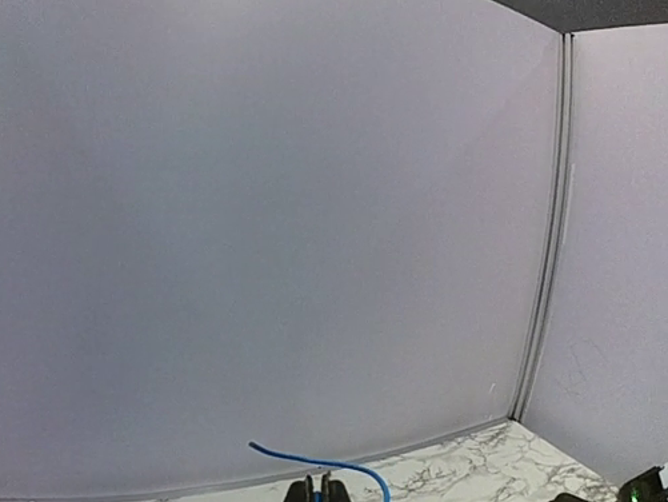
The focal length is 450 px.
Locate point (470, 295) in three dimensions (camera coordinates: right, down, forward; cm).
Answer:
(27.9, 9.0, 89.3)

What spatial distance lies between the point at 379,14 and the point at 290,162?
30.3cm

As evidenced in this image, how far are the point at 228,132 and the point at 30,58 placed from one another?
1.022 feet

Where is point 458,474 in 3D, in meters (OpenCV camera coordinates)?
(0.248, 0.435, 0.788)

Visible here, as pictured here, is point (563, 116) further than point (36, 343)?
Yes

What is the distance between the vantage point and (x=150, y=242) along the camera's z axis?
0.604 m

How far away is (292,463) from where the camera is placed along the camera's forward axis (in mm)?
783

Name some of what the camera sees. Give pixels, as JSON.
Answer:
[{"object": "thin blue cable", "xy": [347, 465]}]

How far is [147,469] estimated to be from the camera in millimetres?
658

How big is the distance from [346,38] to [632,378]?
859mm

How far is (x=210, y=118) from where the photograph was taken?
0.608 meters

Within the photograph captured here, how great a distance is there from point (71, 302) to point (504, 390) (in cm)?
95.4

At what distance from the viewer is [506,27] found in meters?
0.814

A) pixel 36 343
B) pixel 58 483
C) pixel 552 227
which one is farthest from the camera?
pixel 552 227

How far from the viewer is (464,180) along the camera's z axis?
82.9 centimetres

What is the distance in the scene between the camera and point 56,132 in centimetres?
51.6

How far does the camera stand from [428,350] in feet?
2.860

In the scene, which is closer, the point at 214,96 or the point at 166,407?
the point at 214,96
